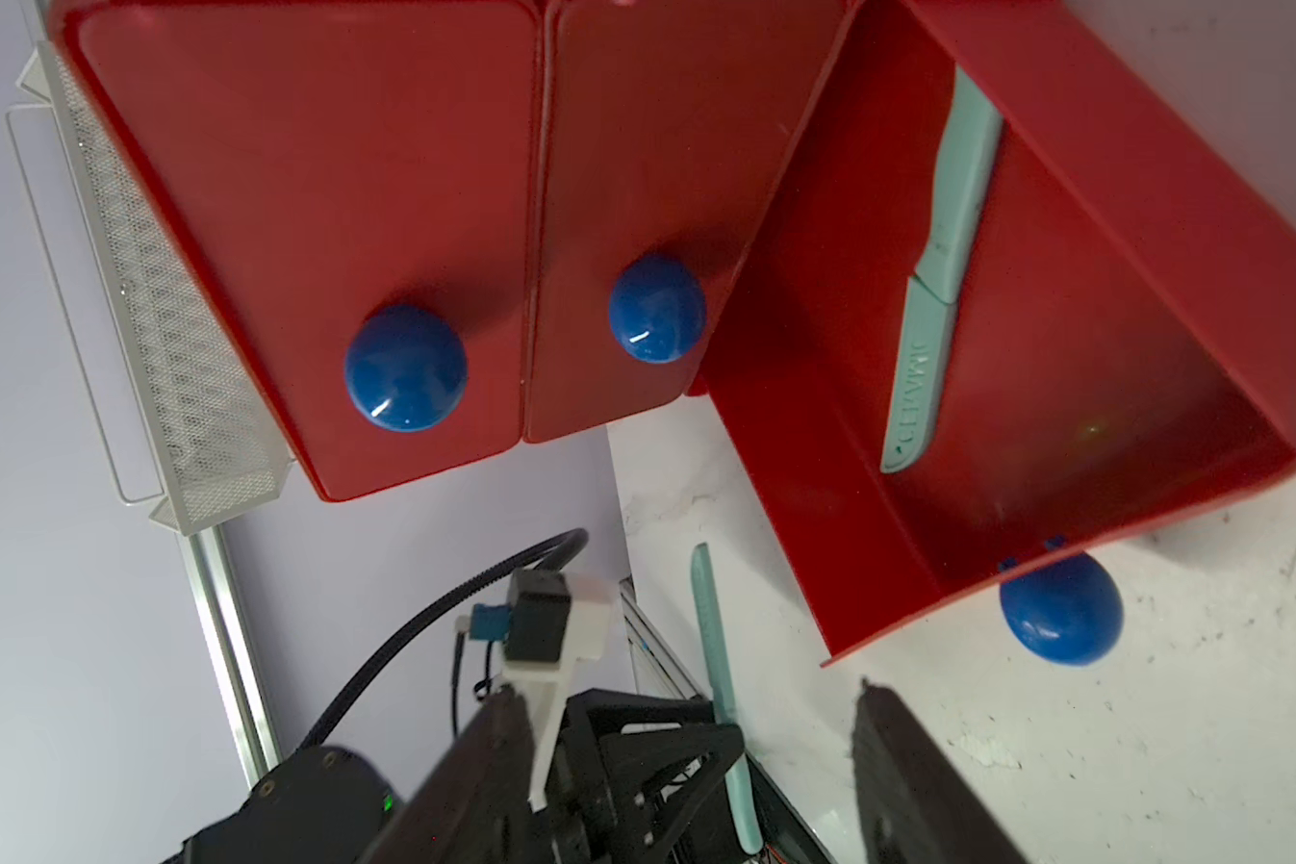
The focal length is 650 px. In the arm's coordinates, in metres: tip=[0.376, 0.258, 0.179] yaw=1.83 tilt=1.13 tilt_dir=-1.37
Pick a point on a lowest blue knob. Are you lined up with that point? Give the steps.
Lowest blue knob: at (408, 365)
Going straight down, the gripper lands at: (1173, 514)
Offset right in the image ≈ -0.105 m
Offset up in the image ≈ 0.018 m
Image right, in the arm's axes = (cos(yaw), sin(yaw)) = (cos(1.83), sin(1.83)) = (-0.256, 0.967)
Image up, in the arm's axes = (-sin(yaw), cos(yaw)) = (-0.967, -0.256)
Move = offset right × image right + offset up × image up = -0.105 × (-0.256, 0.967) + 0.018 × (-0.967, -0.256) = (0.009, -0.106) m
Goal = tip + move = (0.376, 0.258) + (0.009, -0.106) = (0.385, 0.152) m
Length of the move = √(0.009² + (-0.106)²) = 0.106 m
Lined up (within 0.02 m)? 0.106 ≥ 0.02, so no
